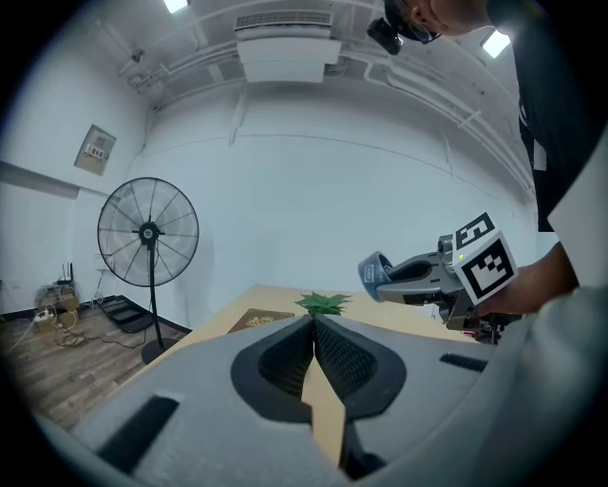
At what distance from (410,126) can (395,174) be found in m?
0.884

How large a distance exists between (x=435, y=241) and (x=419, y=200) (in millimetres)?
459

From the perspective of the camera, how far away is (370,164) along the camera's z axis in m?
1.211

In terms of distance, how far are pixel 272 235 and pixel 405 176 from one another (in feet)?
4.670

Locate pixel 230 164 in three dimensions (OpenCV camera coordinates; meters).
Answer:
(-0.734, -0.762, 1.182)

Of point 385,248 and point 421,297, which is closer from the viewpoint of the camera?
point 421,297

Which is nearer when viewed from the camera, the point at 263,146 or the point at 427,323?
the point at 427,323

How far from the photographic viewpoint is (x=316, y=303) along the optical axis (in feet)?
1.440

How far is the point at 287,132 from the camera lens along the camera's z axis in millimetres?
1207

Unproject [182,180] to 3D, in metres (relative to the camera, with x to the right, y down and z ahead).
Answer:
(-1.304, -0.665, 1.162)

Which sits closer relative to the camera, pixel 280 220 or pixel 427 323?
pixel 427 323

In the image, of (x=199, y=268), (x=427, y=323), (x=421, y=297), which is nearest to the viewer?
(x=421, y=297)

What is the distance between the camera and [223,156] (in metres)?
1.183

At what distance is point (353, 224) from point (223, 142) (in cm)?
154.4

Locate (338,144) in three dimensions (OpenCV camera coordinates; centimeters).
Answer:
(30.6, -96.1, 121.2)

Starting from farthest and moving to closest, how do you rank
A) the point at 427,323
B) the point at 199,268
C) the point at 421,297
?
1. the point at 199,268
2. the point at 427,323
3. the point at 421,297

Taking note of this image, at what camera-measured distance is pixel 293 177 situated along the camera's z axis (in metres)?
1.188

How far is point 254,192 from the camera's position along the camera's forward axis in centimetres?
117.5

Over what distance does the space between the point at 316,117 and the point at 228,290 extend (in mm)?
1911

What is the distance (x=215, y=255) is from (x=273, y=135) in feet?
4.152

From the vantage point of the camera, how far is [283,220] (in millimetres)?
1172

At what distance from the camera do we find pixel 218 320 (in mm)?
459

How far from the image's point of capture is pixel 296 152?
3.933ft
